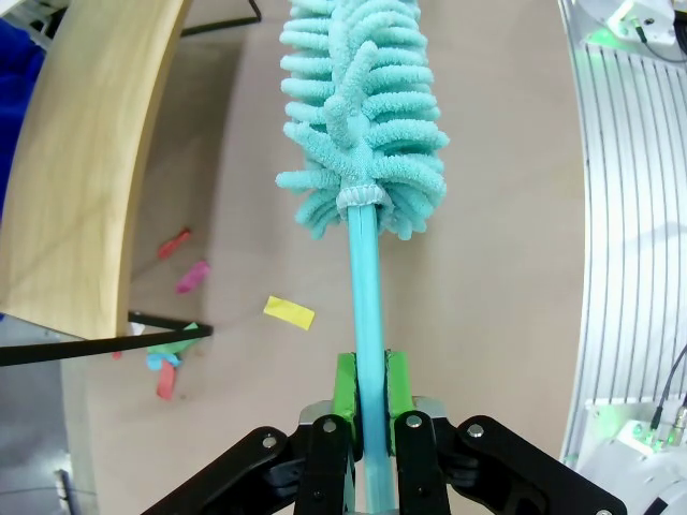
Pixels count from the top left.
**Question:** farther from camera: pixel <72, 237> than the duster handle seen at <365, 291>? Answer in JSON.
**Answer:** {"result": true}

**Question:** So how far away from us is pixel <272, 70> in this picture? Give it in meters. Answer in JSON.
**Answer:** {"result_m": 0.427}

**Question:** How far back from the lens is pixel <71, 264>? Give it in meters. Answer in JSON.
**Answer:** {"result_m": 0.266}

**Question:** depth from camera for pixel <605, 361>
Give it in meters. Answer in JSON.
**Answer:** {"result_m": 0.472}

